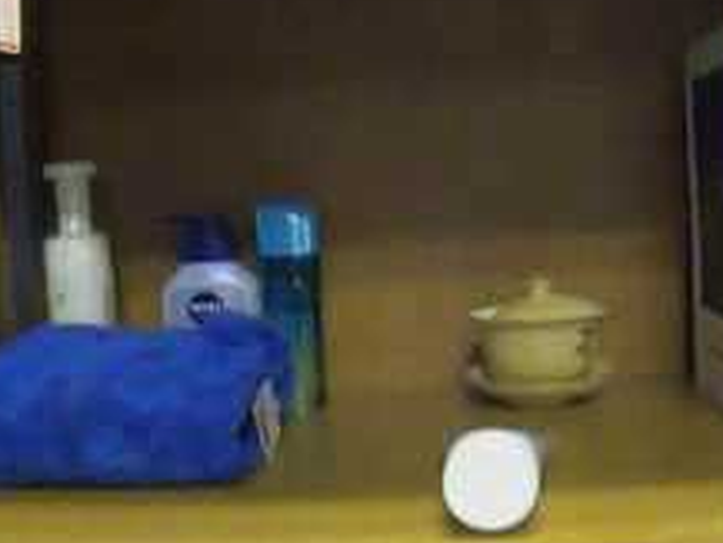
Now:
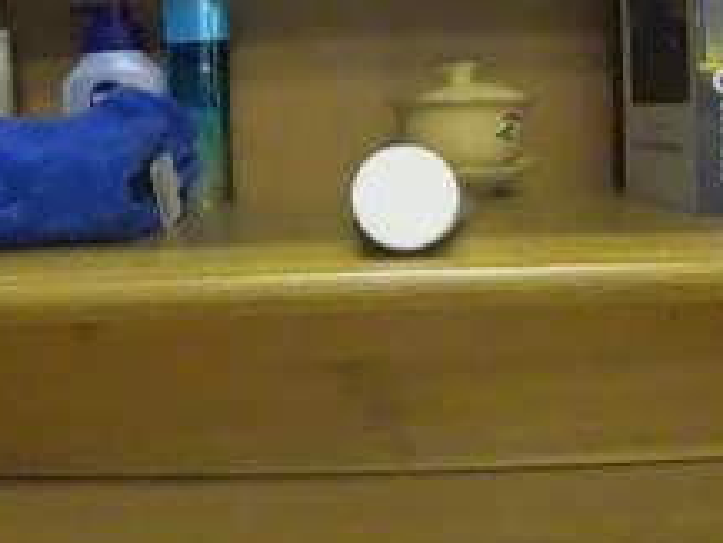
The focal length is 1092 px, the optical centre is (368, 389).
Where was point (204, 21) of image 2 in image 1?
[295, 236]
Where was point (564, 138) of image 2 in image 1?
[637, 335]
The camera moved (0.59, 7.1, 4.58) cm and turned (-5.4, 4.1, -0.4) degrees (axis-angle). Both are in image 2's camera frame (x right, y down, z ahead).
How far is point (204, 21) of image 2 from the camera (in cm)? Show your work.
Match in image 1: (295, 236)
Lens distortion: too large to triangulate
Estimated depth ≈ 63.1 cm
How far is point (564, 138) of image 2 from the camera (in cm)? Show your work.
Match in image 1: (637, 335)
Lens distortion: too large to triangulate
Estimated depth ≈ 67.2 cm
